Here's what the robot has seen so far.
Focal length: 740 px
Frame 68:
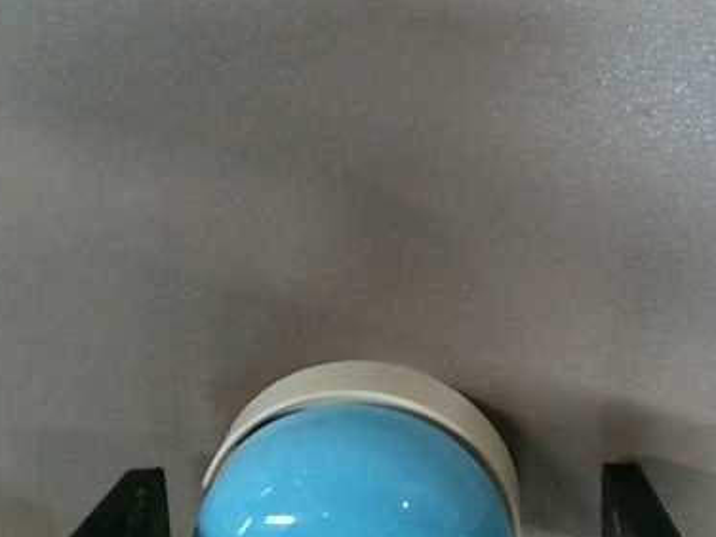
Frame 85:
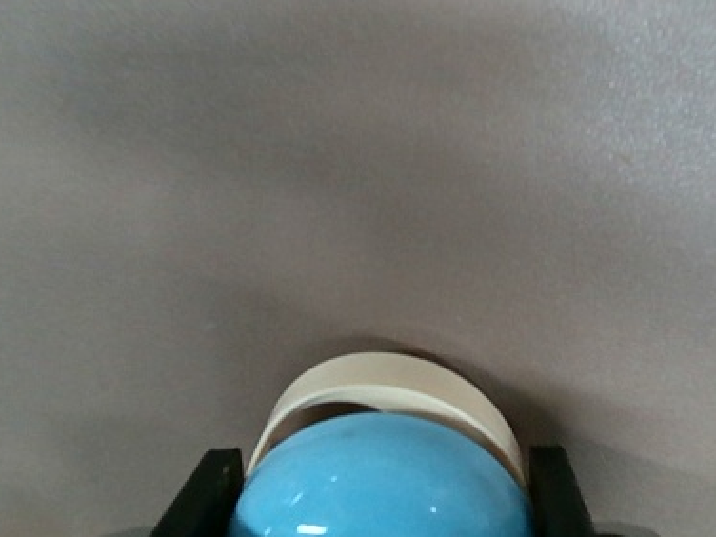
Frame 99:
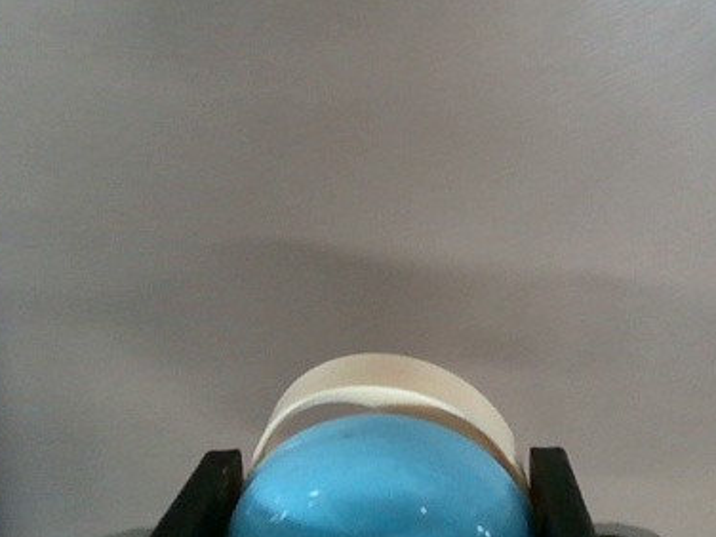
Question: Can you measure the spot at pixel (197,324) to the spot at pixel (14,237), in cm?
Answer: 6.4

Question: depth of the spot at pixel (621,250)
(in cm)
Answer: 21.2

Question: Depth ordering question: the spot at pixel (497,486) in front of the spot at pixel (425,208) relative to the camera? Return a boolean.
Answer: true

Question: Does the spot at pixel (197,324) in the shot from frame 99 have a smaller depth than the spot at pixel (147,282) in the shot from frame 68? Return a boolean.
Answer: false

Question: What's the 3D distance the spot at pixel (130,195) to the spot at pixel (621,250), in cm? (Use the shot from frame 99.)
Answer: 15.0

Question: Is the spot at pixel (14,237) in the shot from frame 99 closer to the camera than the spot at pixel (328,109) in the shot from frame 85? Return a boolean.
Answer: false

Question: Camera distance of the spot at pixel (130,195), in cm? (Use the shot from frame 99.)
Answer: 23.3

